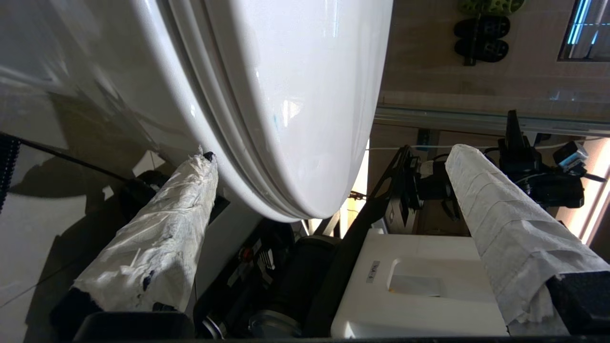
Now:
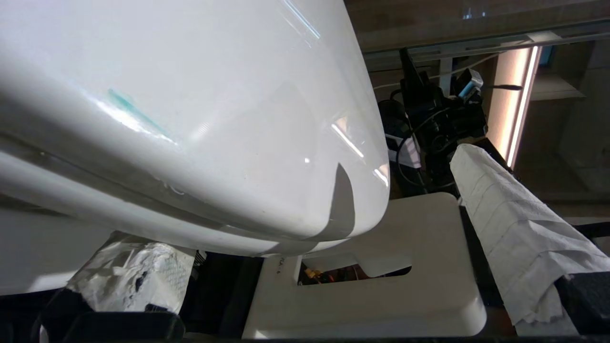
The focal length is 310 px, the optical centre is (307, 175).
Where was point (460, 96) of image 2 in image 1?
[560, 165]
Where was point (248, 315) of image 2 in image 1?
[338, 307]
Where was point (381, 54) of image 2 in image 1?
[465, 116]
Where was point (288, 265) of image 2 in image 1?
[381, 274]
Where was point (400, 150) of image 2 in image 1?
hidden
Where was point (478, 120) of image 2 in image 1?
[575, 192]
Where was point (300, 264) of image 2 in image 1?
[392, 275]
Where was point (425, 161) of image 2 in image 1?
hidden
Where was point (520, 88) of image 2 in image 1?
[603, 181]
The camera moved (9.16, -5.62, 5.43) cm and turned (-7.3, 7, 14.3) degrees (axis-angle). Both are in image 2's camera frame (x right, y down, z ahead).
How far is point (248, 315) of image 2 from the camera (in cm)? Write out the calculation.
Same point in image 1: (338, 307)
Lens distortion: small
With the camera's turn undone = (338, 307) rotated by (7.3, -7, -14.3) degrees = (325, 255)
Shift in x = 325 - 248 = 77 px
Pixels from centre = 325 - 307 = 18 px
Depth = (focal length * move right - pixels from centre * move ahead) / shift = (310 * 9.16 - 18 * 5.43) / 77 = (2839.6 - 97.74) / 77 = 2741.86 / 77 = 35.6 cm
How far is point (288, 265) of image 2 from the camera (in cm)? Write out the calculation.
Same point in image 1: (381, 274)
Lens distortion: small
With the camera's turn undone = (381, 274) rotated by (7.3, -7, -14.3) degrees = (357, 215)
Shift in x = 357 - 288 = 69 px
Pixels from centre = 357 - 307 = 50 px
Depth = (focal length * move right - pixels from centre * move ahead) / shift = (310 * 9.16 - 50 * 5.43) / 69 = (2839.6 - 271.5) / 69 = 2568.1 / 69 = 37.2 cm
